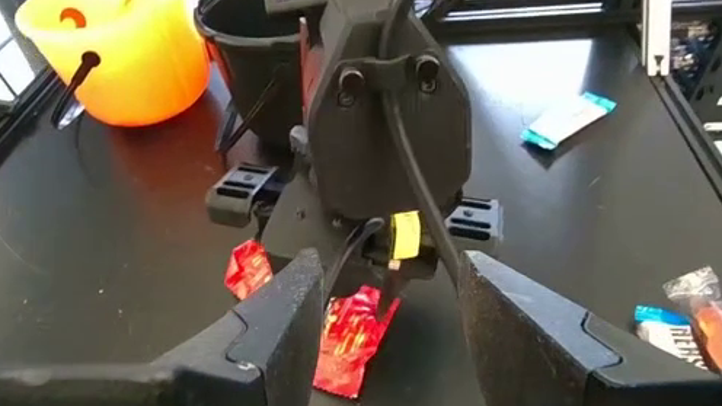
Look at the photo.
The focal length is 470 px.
pixel <383, 395> camera distance	30.4 centimetres.
pixel <657, 315> camera distance	31.8 centimetres.
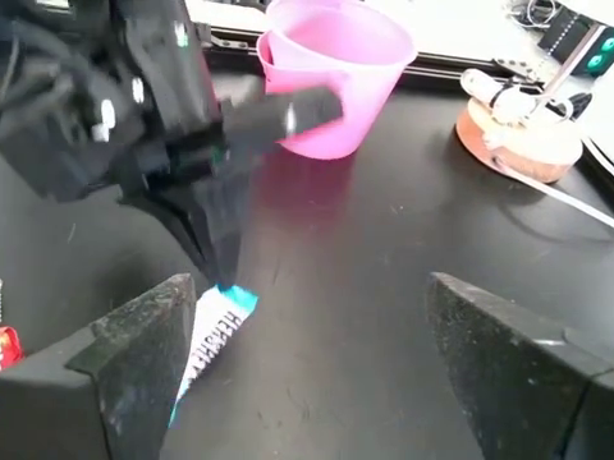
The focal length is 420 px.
pixel <512, 281> camera distance	38.8 centimetres.
pixel <456, 375> camera distance	9.7 centimetres.
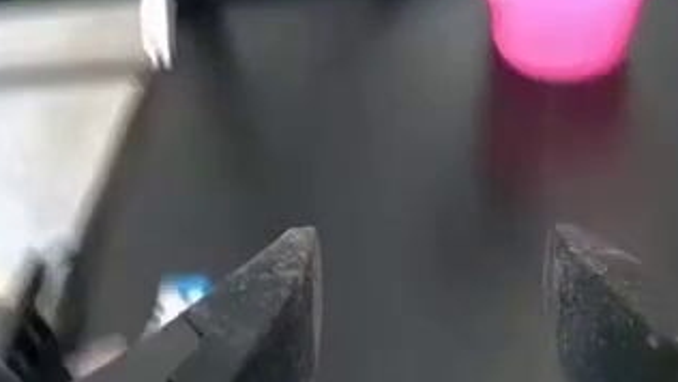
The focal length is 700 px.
pixel <213, 192> camera distance	53.8 centimetres.
pixel <541, 265> camera distance	44.7 centimetres.
